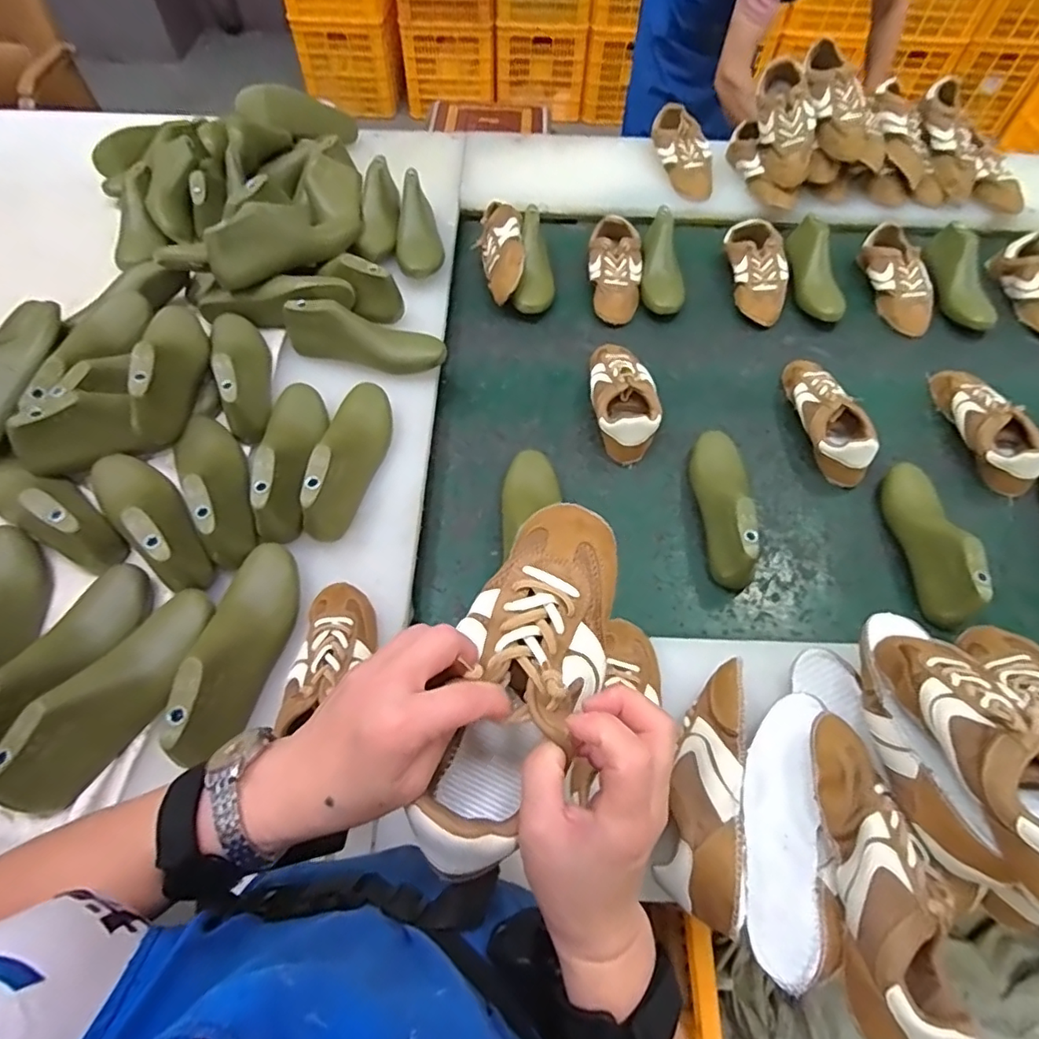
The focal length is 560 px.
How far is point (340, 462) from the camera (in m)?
0.656
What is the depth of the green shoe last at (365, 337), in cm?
78.6
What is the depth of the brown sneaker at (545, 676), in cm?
32.5
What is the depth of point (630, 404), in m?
0.799
